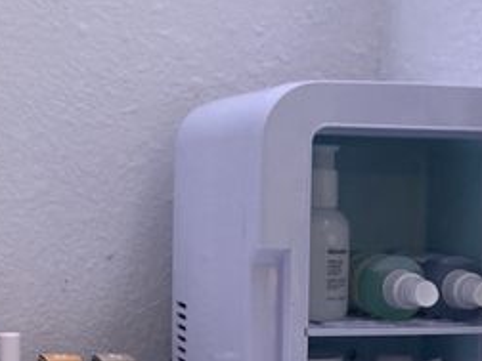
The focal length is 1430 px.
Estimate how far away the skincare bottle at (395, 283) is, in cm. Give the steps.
Opposite edges: (351, 287), (438, 287)
True size: about 6.3 cm
Apparent size = 438 - 351 = 87 px
Distance = focal length * true size / apparent size = 1430 * 6.3 / 87 = 103.6 cm
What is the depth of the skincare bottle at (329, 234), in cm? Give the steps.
Opposite edges: (329, 144), (328, 322)
True size: about 12.8 cm
Apparent size = sqrt((329 - 328)^2 + (322 - 144)^2) = 178 px
Distance = focal length * true size / apparent size = 1430 * 12.8 / 178 = 102.8 cm
